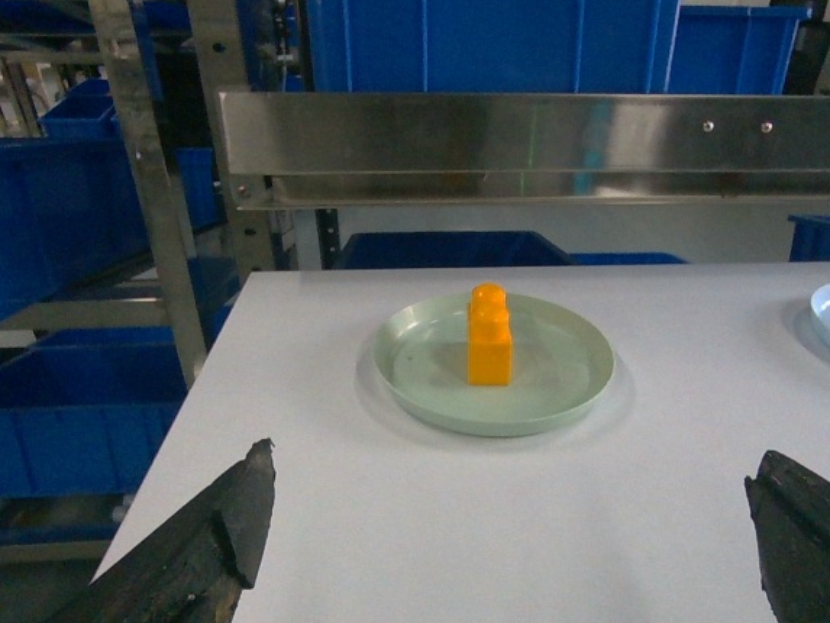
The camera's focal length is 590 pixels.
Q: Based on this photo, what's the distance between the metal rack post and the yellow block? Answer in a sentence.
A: Measured in 3D, the distance from the metal rack post to the yellow block is 46.0 cm.
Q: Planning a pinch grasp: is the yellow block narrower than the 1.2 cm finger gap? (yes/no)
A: No
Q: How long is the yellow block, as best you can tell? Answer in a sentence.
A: Along its longest axis, the yellow block measures 7.4 cm.
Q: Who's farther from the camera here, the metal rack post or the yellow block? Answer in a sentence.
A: Comparing how far the metal rack post and the yellow block are from the camera, the farther is the metal rack post.
